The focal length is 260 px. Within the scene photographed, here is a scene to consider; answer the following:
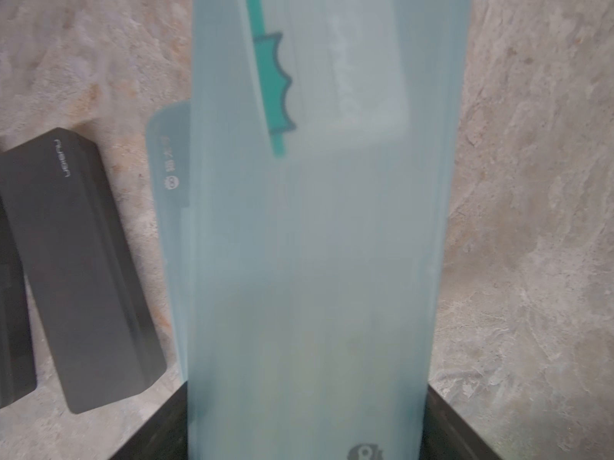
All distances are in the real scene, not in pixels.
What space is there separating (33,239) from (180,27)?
197 mm

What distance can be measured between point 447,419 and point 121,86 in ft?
0.970

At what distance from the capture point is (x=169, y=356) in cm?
21.4

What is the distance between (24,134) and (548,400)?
47.4 centimetres

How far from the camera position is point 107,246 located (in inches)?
7.81

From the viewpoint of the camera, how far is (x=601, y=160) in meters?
0.189

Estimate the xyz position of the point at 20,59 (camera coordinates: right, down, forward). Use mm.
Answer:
(-251, -139, 229)

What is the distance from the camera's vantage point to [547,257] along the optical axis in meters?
0.191

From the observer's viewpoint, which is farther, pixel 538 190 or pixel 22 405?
pixel 22 405

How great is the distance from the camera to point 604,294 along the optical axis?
0.614 feet

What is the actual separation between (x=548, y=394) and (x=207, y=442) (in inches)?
9.70

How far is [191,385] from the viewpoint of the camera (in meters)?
0.072

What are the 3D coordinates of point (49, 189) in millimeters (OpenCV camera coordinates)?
(-200, -29, 200)

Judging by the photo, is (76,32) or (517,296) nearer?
(517,296)

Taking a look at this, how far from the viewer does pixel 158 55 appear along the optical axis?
8.56 inches

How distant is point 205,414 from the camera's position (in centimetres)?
6.9

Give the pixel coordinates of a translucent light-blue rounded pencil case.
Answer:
(316,259)

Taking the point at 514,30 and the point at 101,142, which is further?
the point at 101,142
